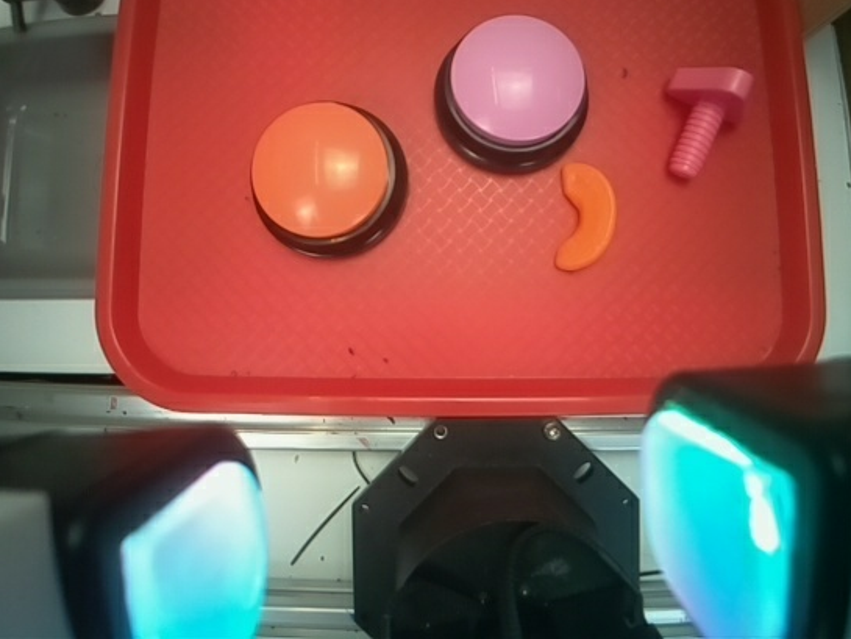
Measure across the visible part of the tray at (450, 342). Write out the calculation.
Physical size ~ 41.1 cm
Edge pixels: (106, 159), (812, 159)
Apparent size = 812 - 106 = 706 px
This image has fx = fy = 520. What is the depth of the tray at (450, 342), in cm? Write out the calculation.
Distance from the camera = focal length * physical size / apparent size = 520 * 41.1 / 706 = 30.3 cm
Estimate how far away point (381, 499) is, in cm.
26.3
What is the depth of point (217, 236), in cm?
29.5
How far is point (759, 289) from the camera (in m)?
0.301
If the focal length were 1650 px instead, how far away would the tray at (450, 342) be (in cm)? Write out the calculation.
Distance from the camera = focal length * physical size / apparent size = 1650 * 41.1 / 706 = 96.1 cm
